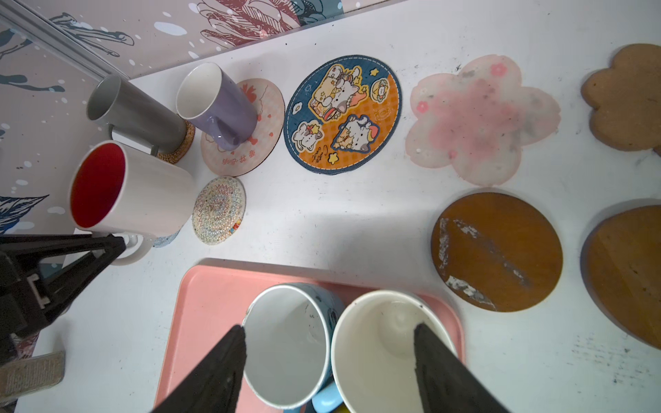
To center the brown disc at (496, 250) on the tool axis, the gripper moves 0.164 metres to the right and 0.052 metres down.
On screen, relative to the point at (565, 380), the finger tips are higher.
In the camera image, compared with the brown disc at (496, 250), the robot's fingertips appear lower.
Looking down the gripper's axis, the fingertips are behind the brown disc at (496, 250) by 0.124 metres.
